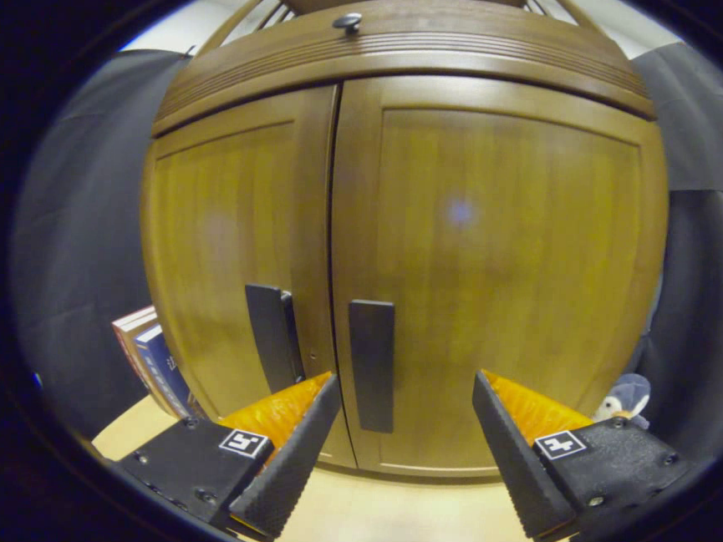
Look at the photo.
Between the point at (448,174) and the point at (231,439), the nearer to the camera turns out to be the point at (231,439).
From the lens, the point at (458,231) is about 17.0 cm away.
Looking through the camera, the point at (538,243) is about 15.4 cm away.
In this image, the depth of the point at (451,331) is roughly 19.1 cm.
